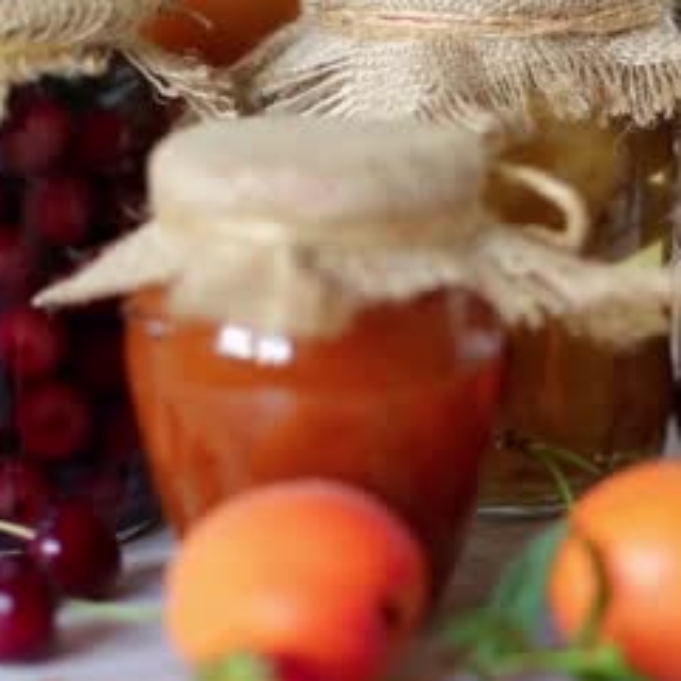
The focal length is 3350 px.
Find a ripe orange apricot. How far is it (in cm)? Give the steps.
Position in the image: (300, 583)
Opposite edges: (168, 580), (428, 586)
Size in the image = sqrt((428 - 168)^2 + (586 - 580)^2) = 260 px
Real size: about 5.0 cm
Depth = focal length * real size / size in the image = 3350 * 5.0 / 260 = 64.4 cm
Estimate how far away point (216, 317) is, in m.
0.669
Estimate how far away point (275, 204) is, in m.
0.658
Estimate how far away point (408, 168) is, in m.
0.666
